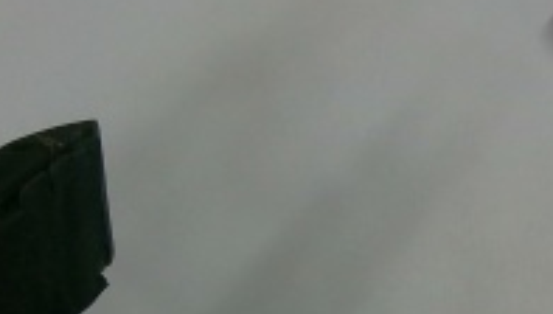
Question: What depth would a depth sensor at the camera report for pixel (461, 82)? I need it in metres. Number only.
Answer: 0.296

Question: Depth reading at pixel (543, 26)? I need it in metres. Number only.
Answer: 0.309

Question: What is the distance between the camera and pixel (369, 248)? I need it in metres. Number only.
Answer: 0.265

Question: Distance of pixel (346, 141) from the lens? I need it in metres. Number only.
Answer: 0.284

Question: I want to know how far pixel (169, 208) is from the camera. I need it in metres. Number only.
Answer: 0.273

Question: Report the depth value at pixel (290, 113). I need it in metres. Number only.
Answer: 0.290

Question: how about pixel (110, 29), is it farther than 0.2 meters from the camera
Answer: yes

